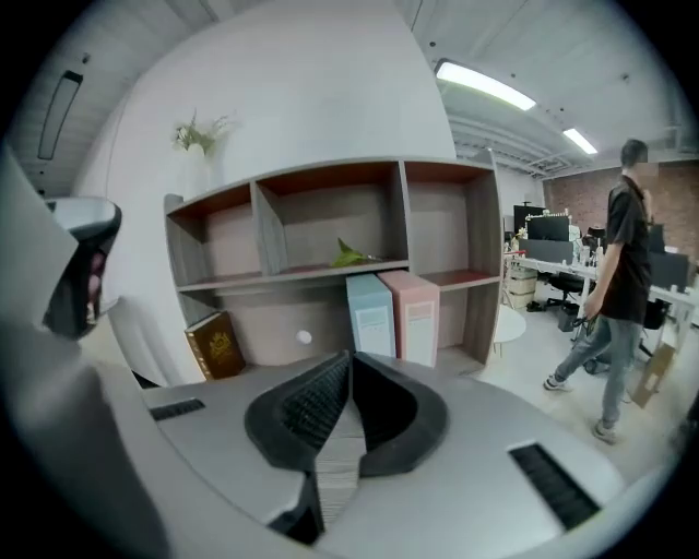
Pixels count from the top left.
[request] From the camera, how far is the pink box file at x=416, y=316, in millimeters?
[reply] Around 213 mm.
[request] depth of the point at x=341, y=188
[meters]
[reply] It's roughly 0.412 m from the lens.
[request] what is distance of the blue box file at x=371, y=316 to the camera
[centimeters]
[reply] Around 20.2 cm.
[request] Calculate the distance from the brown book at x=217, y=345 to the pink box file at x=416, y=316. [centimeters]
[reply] 54.6 cm or so.
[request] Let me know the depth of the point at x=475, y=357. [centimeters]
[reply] Roughly 42.8 cm.
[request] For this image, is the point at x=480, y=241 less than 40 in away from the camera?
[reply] Yes.
